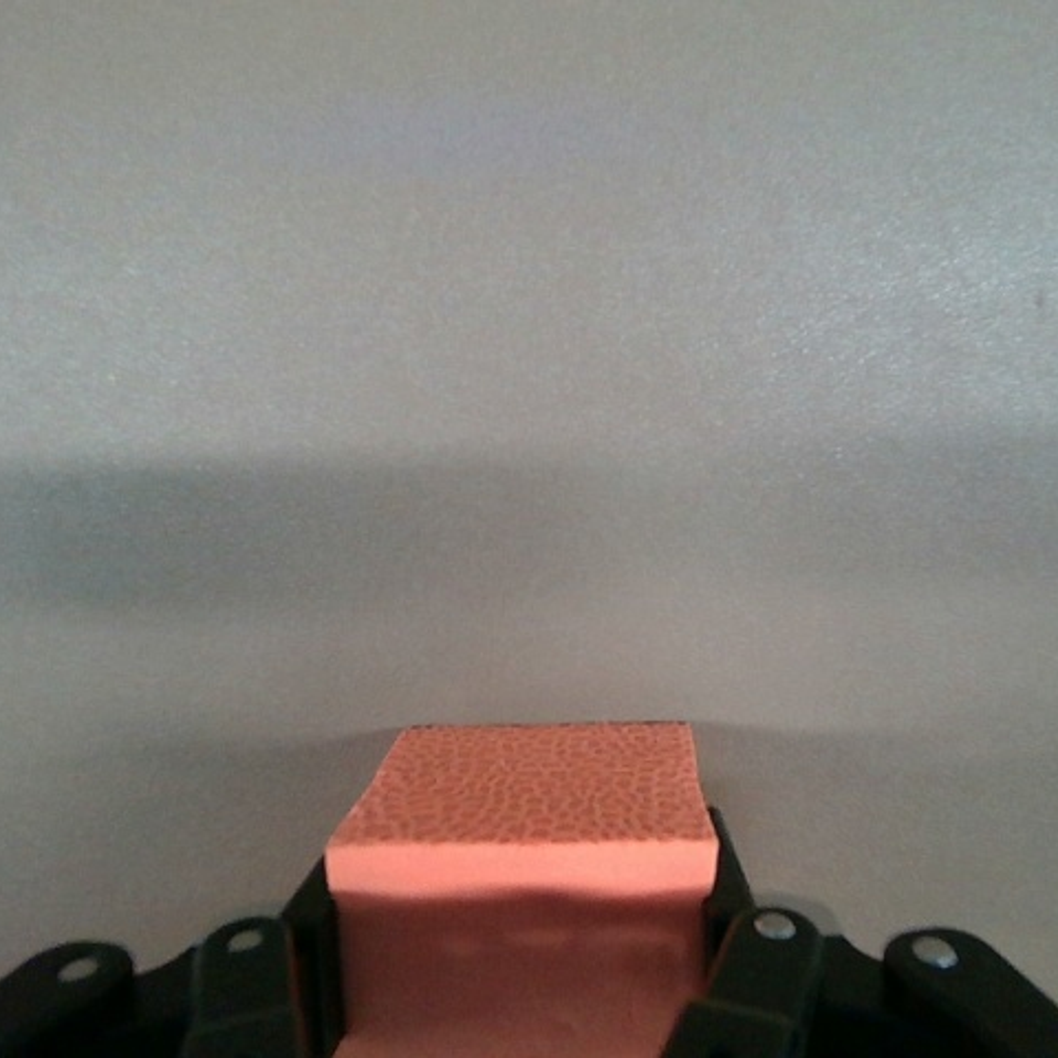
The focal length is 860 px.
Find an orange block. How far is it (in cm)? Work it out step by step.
Location: (521, 871)
Edge pixels: (333, 890), (706, 890)
Size in the image = 706 - 333 = 373 px
Real size: about 5.5 cm
Distance = focal length * real size / size in the image = 860 * 5.5 / 373 = 12.7 cm
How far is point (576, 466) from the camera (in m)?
0.169
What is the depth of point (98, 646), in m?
0.172
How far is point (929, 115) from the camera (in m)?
0.163
